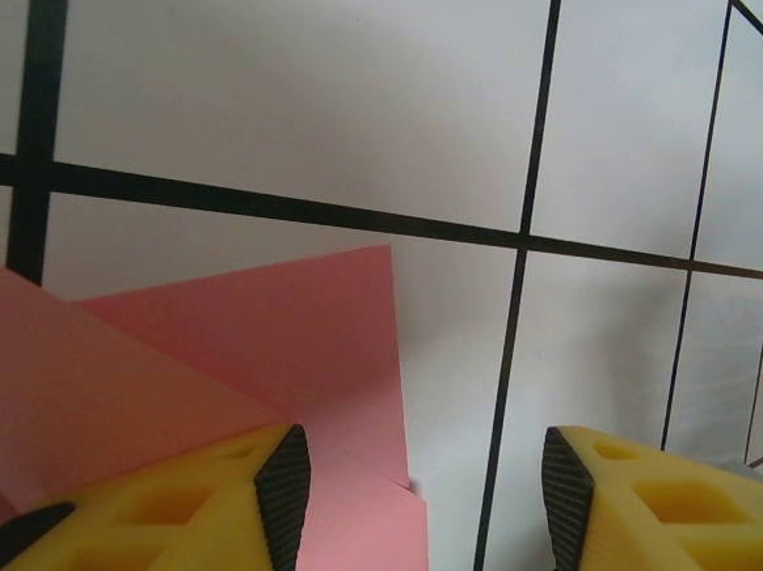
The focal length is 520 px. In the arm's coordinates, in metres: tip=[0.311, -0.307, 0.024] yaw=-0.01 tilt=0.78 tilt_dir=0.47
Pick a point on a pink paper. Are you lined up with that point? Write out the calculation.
Pink paper: pixel (298, 335)
Spot straight below the gripper: (371, 418)
Offset right in the image ≈ -0.016 m
Offset up in the image ≈ 0.021 m
Image right, in the arm's axes = (cos(yaw), sin(yaw)) = (cos(-0.01), sin(-0.01)) = (1.000, -0.010)
Image up, in the arm's axes = (-sin(yaw), cos(yaw)) = (0.010, 1.000)
Move = offset right · image right + offset up · image up = -0.016 · (1.000, -0.010) + 0.021 · (0.010, 1.000) = (-0.016, 0.021) m
Target = tip + move = (0.311, -0.307) + (-0.016, 0.021) = (0.295, -0.286) m
Distance to move = √((-0.016)² + 0.021²) = 0.026 m
Lined up (within 0.02 m)? 0.026 ≥ 0.02, so no
